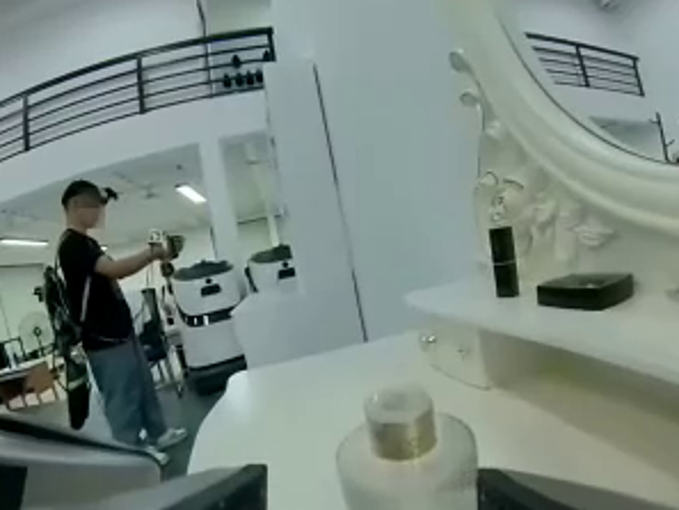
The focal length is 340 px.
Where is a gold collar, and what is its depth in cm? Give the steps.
Position in the image: (401, 431)
Endpoints: (371, 440), (435, 432)
Apparent span = √((435 − 371)² + (440 − 432)²) = 64 px
True span ≈ 2.7 cm
Distance from the camera = focal length × true span / apparent span = 340 × 2.7 / 64 = 14.3 cm
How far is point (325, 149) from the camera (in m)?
1.56
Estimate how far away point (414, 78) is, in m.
0.64
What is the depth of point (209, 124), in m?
3.15
